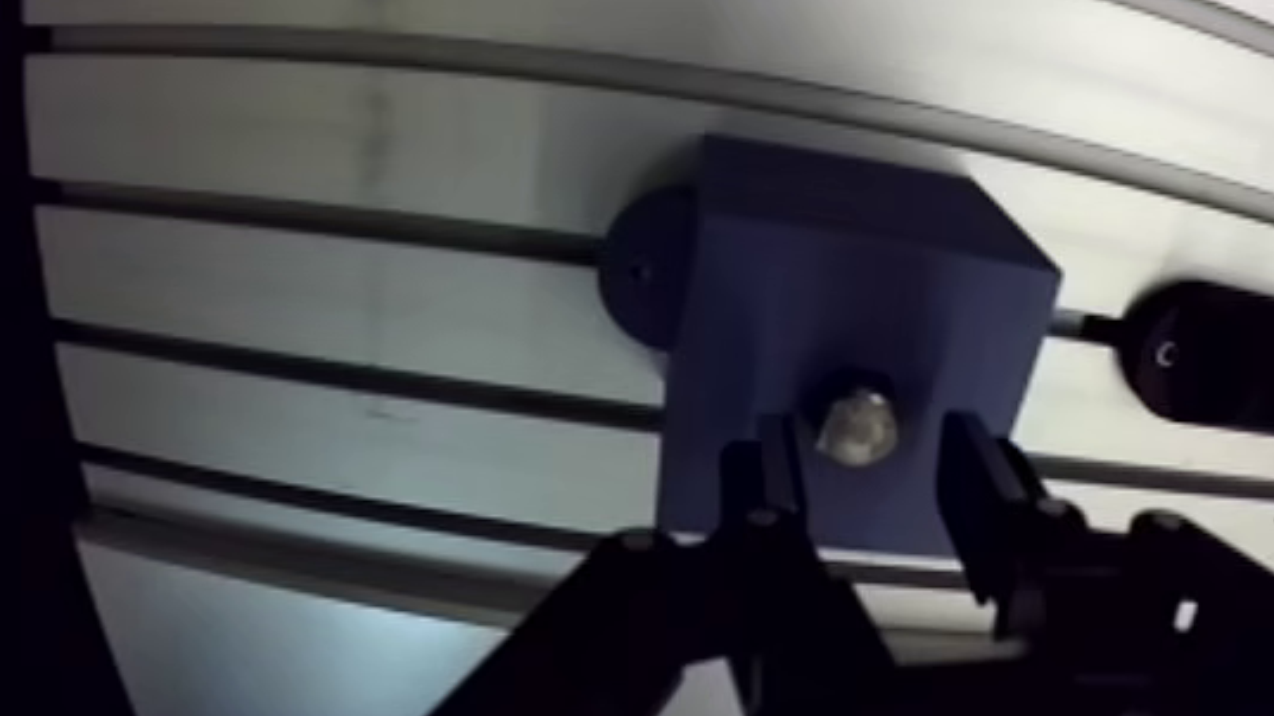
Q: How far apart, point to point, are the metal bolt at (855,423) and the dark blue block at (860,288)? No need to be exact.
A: about 1 inch
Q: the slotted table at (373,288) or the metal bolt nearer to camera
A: the metal bolt
